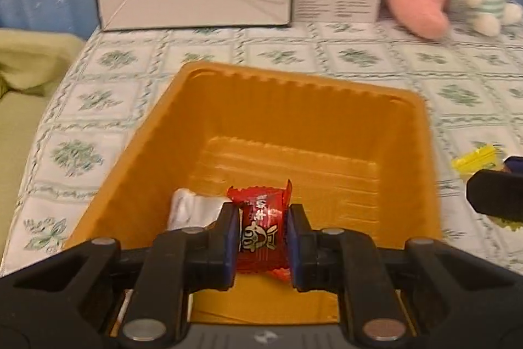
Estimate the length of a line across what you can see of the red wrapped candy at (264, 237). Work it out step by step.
Real size ≈ 3.3 cm
Edge pixels: (259, 186), (269, 272)
Apparent size = √((269 - 259)² + (272 - 186)²) = 87 px
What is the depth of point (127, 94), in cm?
43.0
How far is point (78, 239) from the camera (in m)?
0.213
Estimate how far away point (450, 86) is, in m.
0.461
